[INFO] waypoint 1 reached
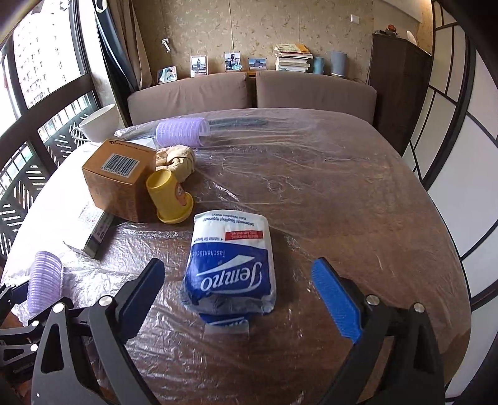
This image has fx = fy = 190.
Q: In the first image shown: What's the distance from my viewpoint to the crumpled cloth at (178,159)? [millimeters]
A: roughly 191 millimetres
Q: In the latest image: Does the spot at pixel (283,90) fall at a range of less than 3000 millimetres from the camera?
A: yes
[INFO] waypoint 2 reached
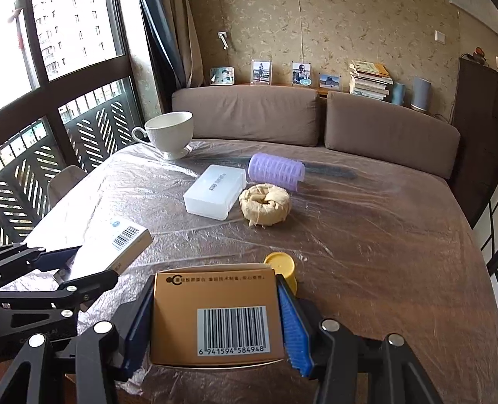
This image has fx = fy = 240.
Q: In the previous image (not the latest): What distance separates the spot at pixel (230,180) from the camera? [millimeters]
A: roughly 194 millimetres
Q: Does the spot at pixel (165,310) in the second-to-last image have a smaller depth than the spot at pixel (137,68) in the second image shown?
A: yes
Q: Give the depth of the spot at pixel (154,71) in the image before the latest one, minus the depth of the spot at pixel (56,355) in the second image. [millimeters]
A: 1102 millimetres
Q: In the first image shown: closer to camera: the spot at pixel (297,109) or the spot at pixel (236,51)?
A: the spot at pixel (297,109)
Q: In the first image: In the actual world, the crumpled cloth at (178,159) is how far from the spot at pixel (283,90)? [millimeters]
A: roughly 1204 millimetres
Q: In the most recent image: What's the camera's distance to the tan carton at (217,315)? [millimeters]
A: roughly 88 millimetres
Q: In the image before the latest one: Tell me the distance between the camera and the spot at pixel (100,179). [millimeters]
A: roughly 125 millimetres
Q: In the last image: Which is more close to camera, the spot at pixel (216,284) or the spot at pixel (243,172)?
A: the spot at pixel (216,284)
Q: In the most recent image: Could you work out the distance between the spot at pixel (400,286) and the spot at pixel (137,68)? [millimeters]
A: roughly 1672 millimetres
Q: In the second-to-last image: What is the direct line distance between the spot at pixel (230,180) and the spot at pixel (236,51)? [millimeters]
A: roughly 1497 millimetres
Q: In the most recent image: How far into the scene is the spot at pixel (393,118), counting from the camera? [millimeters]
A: roughly 1117 millimetres
